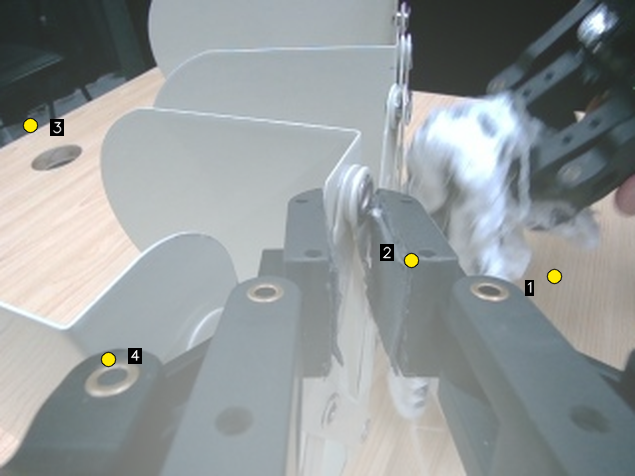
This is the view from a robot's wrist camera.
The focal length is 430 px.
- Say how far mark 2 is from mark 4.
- I get 0.053 metres.
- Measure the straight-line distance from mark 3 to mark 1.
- Looks like 2.310 metres.
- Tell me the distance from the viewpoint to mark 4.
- Close to 0.064 metres.
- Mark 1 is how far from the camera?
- Approximately 0.259 metres.
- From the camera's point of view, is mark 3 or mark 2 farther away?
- Mark 3 is the farther one.
